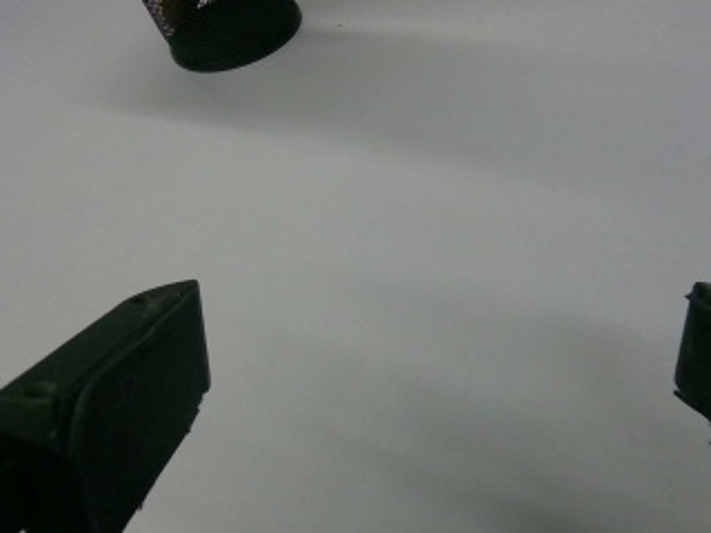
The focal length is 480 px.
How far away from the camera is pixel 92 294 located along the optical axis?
0.652 ft

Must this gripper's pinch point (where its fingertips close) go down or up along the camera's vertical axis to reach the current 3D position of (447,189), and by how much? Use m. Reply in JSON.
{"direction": "up", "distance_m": 0.039}

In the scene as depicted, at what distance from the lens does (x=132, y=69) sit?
307mm

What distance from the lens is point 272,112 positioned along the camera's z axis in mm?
247

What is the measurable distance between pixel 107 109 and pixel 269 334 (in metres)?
0.195

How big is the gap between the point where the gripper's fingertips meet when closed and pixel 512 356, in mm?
46

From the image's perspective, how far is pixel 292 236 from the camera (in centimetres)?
19.3

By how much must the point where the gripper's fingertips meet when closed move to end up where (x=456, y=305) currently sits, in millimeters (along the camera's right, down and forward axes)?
(15, 4, 46)

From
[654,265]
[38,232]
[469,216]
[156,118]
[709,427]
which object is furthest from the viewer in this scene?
[156,118]

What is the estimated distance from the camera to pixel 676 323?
0.135 m

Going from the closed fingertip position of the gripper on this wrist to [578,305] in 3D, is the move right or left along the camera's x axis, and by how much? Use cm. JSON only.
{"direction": "right", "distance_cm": 5.2}

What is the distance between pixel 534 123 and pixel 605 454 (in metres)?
0.137

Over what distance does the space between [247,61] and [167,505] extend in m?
0.231

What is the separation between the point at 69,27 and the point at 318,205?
0.969 ft

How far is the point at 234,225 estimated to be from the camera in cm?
20.4

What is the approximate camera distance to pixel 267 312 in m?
0.174

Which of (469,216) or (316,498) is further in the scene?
(469,216)

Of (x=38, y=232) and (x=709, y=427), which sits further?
(x=38, y=232)

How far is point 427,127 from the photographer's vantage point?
213 millimetres

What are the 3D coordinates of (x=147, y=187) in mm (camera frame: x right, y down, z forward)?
(-96, -37, 232)

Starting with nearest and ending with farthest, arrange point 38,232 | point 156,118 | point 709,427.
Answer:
point 709,427, point 38,232, point 156,118

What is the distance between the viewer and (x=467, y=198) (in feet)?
0.601

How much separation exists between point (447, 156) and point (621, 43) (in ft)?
0.355

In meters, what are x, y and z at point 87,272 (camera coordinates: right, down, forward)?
(-0.109, 0.002, 0.207)

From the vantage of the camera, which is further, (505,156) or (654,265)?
(505,156)

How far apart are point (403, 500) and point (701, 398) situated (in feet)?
0.255

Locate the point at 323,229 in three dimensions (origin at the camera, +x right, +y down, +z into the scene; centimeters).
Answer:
(-1.2, -1.4, 19.1)
